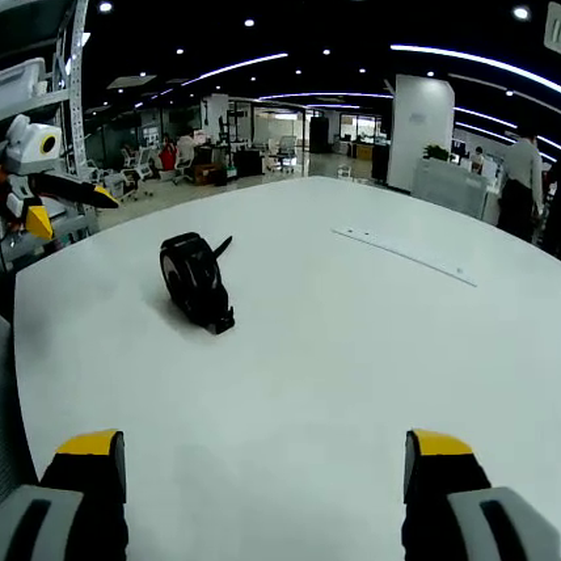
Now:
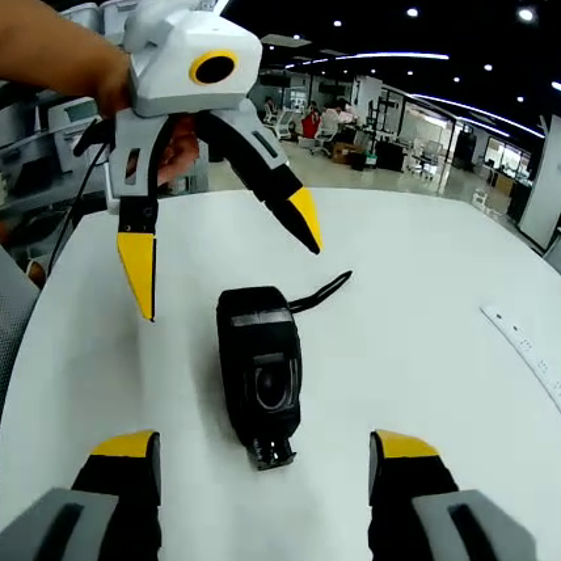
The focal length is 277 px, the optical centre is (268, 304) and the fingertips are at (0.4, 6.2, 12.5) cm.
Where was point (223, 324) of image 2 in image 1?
[169, 251]
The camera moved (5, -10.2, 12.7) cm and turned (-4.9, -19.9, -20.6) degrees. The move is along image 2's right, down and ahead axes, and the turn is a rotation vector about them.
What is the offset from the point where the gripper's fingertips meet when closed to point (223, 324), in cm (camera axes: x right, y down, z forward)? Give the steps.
In image 1: (169, 251)
Lens distortion: too large to triangulate
Depth ≈ 16.2 cm
Right of the camera = (x − centre x) × depth / focal length = (223 − 268) × 16.2 / 277 = -2.6 cm
Down from the camera = (y − centre y) × depth / focal length = (324 − 304) × 16.2 / 277 = 1.2 cm
From the fingertips = (right, down, depth) − fingertips = (-2.6, 1.2, 16.2) − (0.4, 6.2, 12.5) = (-3.0, -5.0, 3.7) cm
Between the fingers? no
